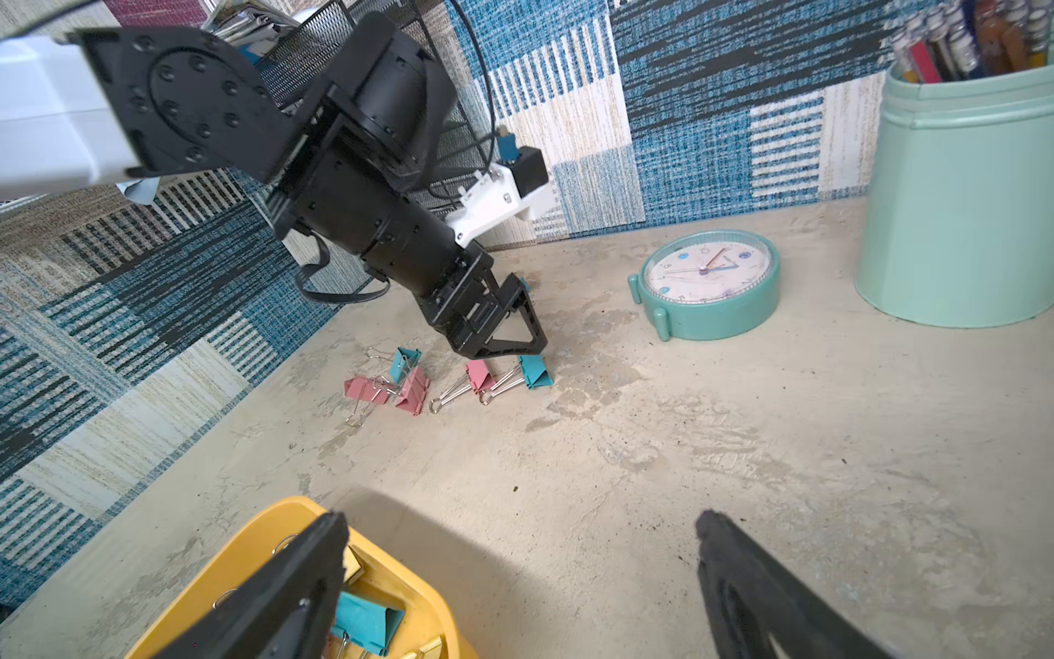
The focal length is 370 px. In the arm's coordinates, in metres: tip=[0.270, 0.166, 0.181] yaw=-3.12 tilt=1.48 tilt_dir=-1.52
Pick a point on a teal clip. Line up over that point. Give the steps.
Teal clip: pixel (368, 621)
Going straight down, the gripper lands: below the image
Gap right in the image ≈ -0.174 m
Gap up in the image ≈ 0.062 m
Image right, in the arm's axes = (cos(yaw), sin(yaw)) = (cos(-3.12), sin(-3.12)) = (-1.000, -0.022)
Image up, in the arm's axes = (-sin(yaw), cos(yaw)) = (0.022, -1.000)
Move = gap right × image right + gap up × image up = -0.174 × (-1.000, -0.022) + 0.062 × (0.022, -1.000) = (0.175, -0.058) m
Goal = tip + move = (0.270, 0.166) + (0.175, -0.058) = (0.445, 0.108) m
Length of the move = √(0.175² + (-0.058)²) = 0.184 m
Lined up to begin with (within 0.02 m)? 0.184 ≥ 0.02, so no
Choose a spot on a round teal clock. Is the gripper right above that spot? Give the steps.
Round teal clock: pixel (704, 286)
Going straight down, the gripper lands: below the image
Gap right in the image ≈ 0.139 m
Gap up in the image ≈ 0.265 m
Image right, in the arm's axes = (cos(yaw), sin(yaw)) = (cos(-3.12), sin(-3.12)) = (-1.000, -0.022)
Image up, in the arm's axes = (-sin(yaw), cos(yaw)) = (0.022, -1.000)
Move = gap right × image right + gap up × image up = 0.139 × (-1.000, -0.022) + 0.265 × (0.022, -1.000) = (-0.133, -0.268) m
Goal = tip + move = (0.270, 0.166) + (-0.133, -0.268) = (0.137, -0.102) m
Length of the move = √((-0.133)² + (-0.268)²) = 0.299 m
Lined up (within 0.02 m)? 0.299 ≥ 0.02, so no
